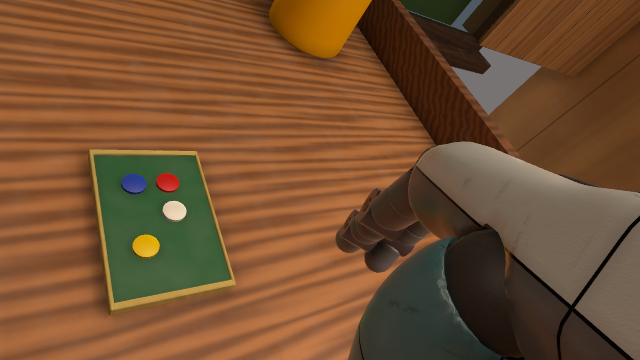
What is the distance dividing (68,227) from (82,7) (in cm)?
38.6

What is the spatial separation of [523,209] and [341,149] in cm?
61.2

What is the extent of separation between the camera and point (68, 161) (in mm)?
433

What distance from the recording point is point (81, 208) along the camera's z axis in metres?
0.409

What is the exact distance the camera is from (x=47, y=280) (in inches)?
13.96

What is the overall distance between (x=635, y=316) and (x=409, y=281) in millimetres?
47

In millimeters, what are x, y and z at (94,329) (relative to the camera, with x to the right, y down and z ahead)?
(-204, 135, 350)

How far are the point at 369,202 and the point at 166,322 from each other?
11.11 inches

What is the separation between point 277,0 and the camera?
2.656ft

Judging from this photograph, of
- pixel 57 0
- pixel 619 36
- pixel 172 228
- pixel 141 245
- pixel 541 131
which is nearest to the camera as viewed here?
pixel 141 245

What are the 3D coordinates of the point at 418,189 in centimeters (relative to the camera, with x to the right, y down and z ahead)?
(3.6, 0.3, 13.9)

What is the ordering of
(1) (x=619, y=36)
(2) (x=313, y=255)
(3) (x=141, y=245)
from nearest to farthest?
(3) (x=141, y=245) < (2) (x=313, y=255) < (1) (x=619, y=36)

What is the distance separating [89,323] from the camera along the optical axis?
0.351 meters

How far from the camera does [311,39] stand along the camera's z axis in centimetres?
80.4

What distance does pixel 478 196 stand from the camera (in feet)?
0.341

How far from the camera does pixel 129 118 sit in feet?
1.669

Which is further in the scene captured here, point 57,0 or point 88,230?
point 57,0

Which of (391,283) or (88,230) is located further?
(88,230)

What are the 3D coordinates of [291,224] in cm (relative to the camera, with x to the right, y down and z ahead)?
(-4.0, 6.2, 53.6)

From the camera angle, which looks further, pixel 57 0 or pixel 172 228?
pixel 57 0

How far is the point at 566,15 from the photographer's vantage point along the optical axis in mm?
1701

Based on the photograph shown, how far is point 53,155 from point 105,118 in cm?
8.4

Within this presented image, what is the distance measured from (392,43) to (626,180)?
6.051ft
